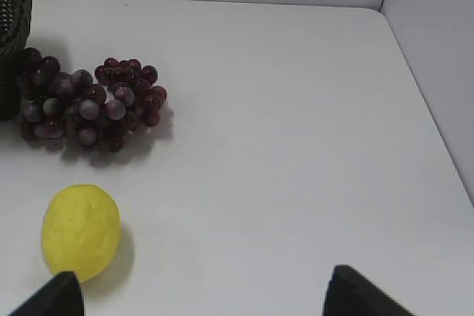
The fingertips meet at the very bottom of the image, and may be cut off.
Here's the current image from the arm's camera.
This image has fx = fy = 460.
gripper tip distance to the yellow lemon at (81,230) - 23.1 cm
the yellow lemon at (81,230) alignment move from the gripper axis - left 8.6 cm, then down 7.8 cm
